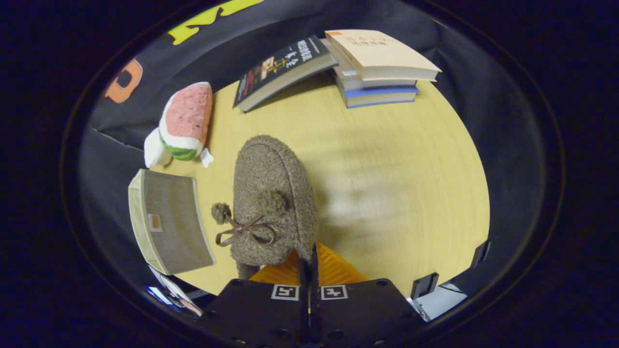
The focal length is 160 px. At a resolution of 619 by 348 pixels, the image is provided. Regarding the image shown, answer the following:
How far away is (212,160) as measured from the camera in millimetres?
333

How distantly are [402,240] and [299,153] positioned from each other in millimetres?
257

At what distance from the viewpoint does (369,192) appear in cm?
24.4

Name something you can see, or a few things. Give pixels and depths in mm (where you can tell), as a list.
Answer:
- table [397,183]: 238 mm
- dark book [280,70]: 241 mm
- fuzzy brown shoe [271,193]
- thin brown bow [245,231]: 105 mm
- flat grey-topped storage box [169,222]
- plush watermelon slice [186,120]

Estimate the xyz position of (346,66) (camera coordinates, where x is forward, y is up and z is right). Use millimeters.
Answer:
(211, 232, 61)

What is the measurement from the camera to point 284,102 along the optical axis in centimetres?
32.4

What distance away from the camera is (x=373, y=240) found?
0.727 feet

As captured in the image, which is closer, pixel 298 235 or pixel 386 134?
pixel 298 235

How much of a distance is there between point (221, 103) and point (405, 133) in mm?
523

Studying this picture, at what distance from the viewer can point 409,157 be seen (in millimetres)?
244

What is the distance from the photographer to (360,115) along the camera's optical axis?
0.28 meters

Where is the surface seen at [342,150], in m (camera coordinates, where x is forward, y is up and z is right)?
(0.271, 0.053, 0.051)

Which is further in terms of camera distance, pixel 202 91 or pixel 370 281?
pixel 202 91

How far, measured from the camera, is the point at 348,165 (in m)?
0.26

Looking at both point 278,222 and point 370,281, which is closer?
point 370,281

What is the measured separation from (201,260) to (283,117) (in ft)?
1.45

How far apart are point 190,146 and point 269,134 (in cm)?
20.1

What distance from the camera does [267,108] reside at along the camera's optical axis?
1.086 feet
